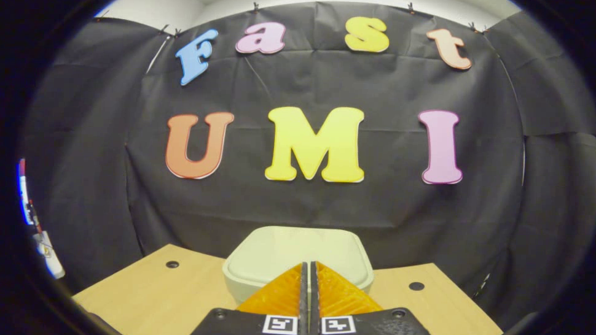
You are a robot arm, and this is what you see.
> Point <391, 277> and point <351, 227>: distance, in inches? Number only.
10.9
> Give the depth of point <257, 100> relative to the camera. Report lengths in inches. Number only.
29.1
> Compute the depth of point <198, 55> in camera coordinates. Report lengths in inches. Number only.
29.0
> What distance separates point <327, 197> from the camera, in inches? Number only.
27.1
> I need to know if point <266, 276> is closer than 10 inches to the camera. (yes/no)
Yes.
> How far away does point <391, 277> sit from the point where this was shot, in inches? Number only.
21.5
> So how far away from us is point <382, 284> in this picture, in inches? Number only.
20.0
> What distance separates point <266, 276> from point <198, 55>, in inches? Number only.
42.2
